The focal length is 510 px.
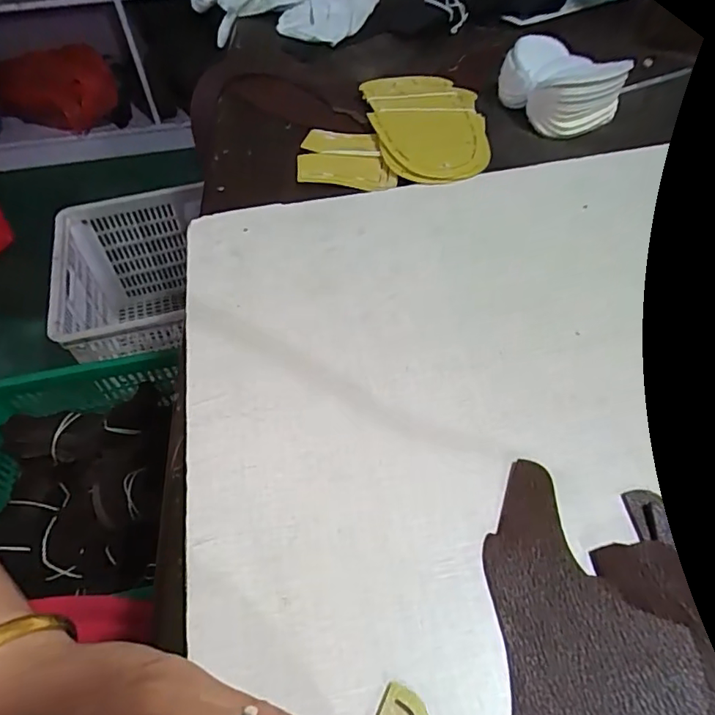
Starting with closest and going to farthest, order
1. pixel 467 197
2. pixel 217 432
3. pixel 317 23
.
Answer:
pixel 217 432 < pixel 467 197 < pixel 317 23

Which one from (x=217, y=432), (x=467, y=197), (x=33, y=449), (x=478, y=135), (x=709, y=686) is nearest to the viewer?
(x=709, y=686)

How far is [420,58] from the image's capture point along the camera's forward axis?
61.2cm

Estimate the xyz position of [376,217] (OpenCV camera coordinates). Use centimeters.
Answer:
(1.5, -10.7, 38.6)

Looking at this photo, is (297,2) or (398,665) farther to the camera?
(297,2)

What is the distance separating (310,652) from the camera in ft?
0.683

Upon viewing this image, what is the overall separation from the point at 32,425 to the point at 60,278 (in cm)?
33.1

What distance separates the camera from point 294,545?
0.236 metres

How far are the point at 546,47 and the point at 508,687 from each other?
538 mm

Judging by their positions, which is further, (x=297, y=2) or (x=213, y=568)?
(x=297, y=2)

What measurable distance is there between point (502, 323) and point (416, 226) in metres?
0.102

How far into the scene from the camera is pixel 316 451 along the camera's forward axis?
26.7cm

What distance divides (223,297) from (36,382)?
2.445 ft

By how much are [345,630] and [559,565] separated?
0.318ft

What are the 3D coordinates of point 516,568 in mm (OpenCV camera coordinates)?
(70, 93, 224)

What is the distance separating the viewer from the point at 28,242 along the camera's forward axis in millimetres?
1600

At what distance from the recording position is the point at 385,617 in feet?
0.702

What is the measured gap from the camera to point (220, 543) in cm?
23.7

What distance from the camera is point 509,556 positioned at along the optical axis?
8.99 inches

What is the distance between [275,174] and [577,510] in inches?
13.75

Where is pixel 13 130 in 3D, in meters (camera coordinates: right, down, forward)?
(-1.274, -0.840, 1.882)

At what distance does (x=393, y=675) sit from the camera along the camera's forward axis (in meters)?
0.202

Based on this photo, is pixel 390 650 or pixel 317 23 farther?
pixel 317 23
